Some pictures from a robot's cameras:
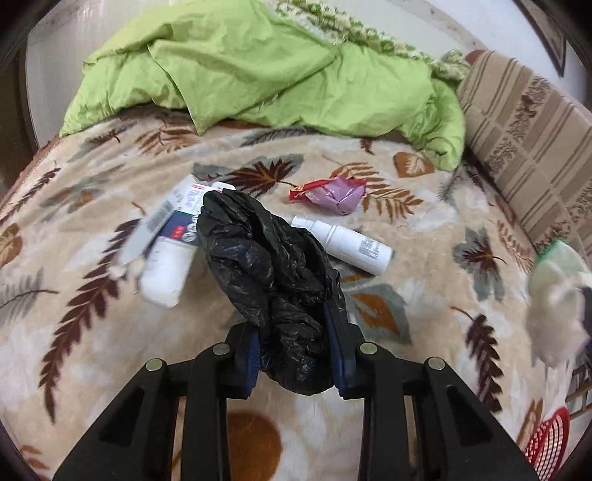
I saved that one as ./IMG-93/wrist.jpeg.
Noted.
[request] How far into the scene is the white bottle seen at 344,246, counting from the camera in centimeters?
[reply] 20.0
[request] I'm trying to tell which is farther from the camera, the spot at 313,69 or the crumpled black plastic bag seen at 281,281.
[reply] spot at 313,69
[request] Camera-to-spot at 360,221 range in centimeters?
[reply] 25.6
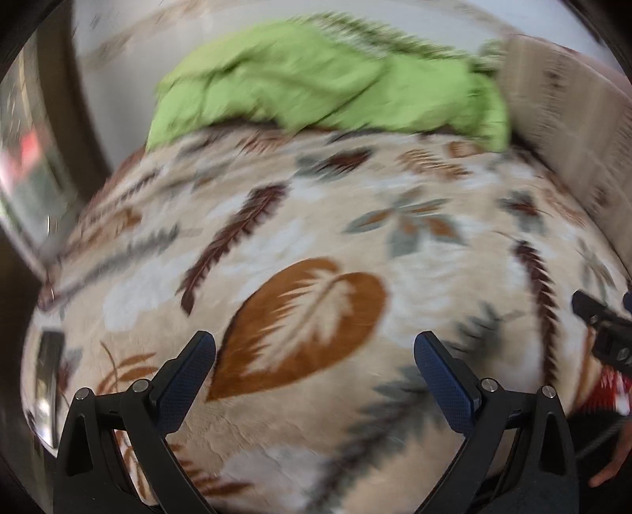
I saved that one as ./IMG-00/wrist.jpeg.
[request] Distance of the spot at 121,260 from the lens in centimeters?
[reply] 26.1
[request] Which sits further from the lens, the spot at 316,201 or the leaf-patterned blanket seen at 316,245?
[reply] spot at 316,201
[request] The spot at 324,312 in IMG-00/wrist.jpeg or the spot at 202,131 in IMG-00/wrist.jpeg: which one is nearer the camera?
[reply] spot at 324,312 in IMG-00/wrist.jpeg
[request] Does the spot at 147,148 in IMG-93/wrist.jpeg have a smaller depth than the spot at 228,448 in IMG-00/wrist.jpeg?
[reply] No.
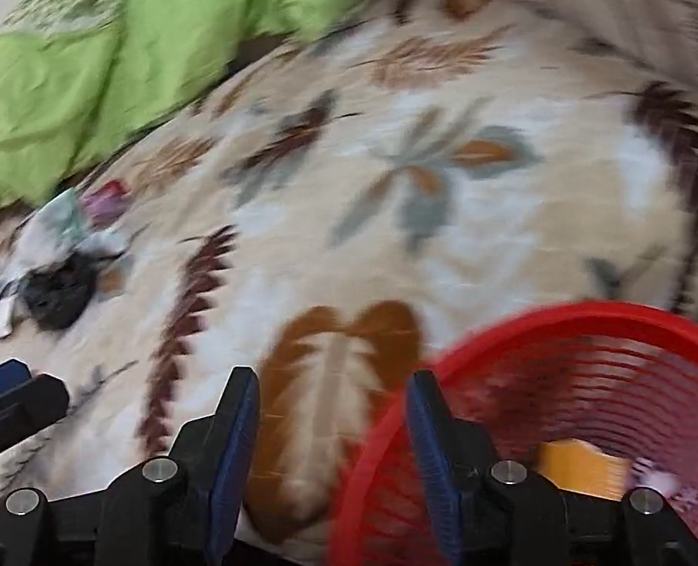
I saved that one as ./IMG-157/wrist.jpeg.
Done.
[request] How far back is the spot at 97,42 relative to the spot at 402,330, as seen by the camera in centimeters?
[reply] 38.6
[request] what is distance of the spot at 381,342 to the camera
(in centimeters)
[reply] 26.5
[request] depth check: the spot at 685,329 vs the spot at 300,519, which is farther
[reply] spot at 300,519
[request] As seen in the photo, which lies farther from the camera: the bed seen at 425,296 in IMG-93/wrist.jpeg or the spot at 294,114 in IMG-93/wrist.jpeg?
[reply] spot at 294,114 in IMG-93/wrist.jpeg
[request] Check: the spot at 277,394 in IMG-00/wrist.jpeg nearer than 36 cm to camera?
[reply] Yes.
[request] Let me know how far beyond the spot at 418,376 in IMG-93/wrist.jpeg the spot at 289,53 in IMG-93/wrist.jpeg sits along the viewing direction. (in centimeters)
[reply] 27.1
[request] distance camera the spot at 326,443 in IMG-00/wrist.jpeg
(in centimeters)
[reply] 13.3
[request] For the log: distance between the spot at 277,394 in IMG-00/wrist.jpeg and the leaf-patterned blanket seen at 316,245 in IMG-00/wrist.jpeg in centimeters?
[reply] 16.0
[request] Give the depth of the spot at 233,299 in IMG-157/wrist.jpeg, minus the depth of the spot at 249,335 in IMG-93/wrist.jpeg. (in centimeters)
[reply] 24.3
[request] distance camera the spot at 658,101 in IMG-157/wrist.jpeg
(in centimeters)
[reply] 27.3
